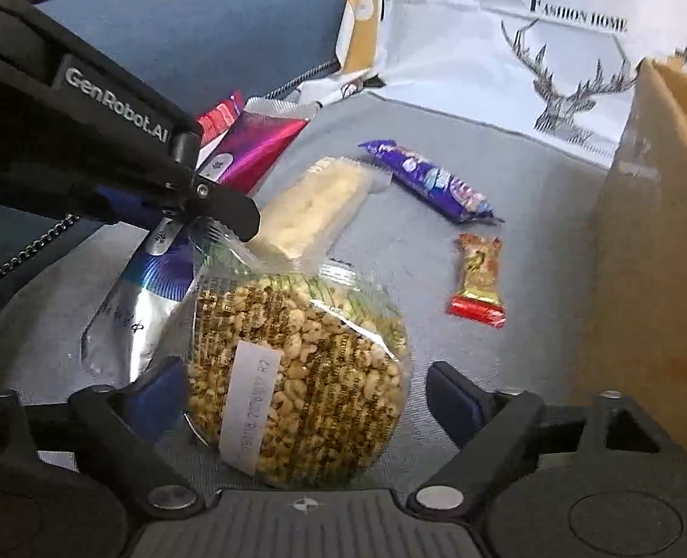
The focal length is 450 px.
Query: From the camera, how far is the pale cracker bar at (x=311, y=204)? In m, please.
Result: About 0.273 metres.
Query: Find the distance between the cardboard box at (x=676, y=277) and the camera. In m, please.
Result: About 0.125 metres.
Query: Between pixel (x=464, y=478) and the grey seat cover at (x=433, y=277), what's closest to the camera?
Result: Pixel (x=464, y=478).
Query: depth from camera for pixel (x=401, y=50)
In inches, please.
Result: About 21.2 inches.
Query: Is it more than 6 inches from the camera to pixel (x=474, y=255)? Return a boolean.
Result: True
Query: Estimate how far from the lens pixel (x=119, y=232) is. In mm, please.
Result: About 269 millimetres.
